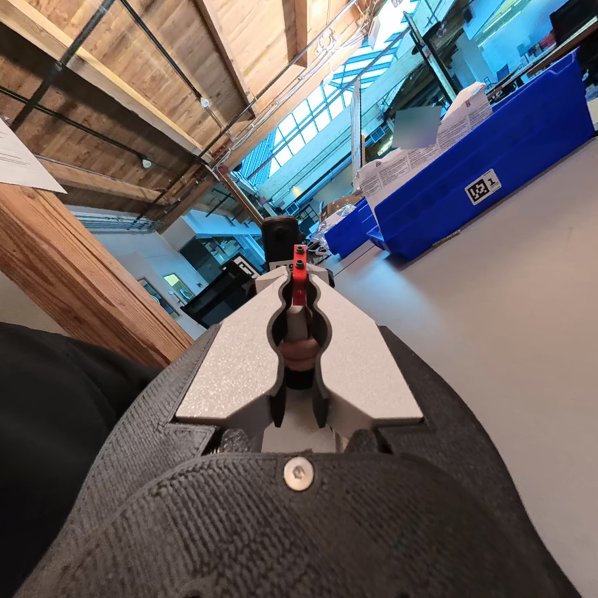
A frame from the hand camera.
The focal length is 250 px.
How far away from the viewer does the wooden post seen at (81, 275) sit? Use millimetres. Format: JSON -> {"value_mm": 691}
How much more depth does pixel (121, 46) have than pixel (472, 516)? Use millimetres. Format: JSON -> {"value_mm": 2472}
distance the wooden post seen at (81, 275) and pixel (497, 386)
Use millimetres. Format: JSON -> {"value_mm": 907}
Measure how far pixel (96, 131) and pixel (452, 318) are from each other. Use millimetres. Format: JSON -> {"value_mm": 4414}
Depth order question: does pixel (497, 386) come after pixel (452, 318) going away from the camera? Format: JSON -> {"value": false}
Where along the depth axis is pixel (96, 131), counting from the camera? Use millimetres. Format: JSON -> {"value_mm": 3089}
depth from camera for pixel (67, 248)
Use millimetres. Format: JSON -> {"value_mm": 702}
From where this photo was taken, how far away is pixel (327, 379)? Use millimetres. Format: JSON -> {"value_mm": 73}
